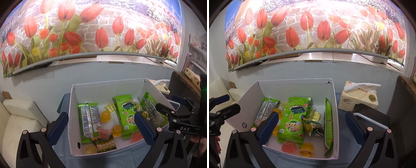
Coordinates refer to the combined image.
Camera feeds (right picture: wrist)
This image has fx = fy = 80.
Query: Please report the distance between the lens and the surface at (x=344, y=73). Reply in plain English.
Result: It's about 37.3cm away.
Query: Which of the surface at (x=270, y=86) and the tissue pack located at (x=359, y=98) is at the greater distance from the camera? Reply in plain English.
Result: It would be the surface at (x=270, y=86).
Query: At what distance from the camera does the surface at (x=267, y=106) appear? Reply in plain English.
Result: I'd say 28.4cm.
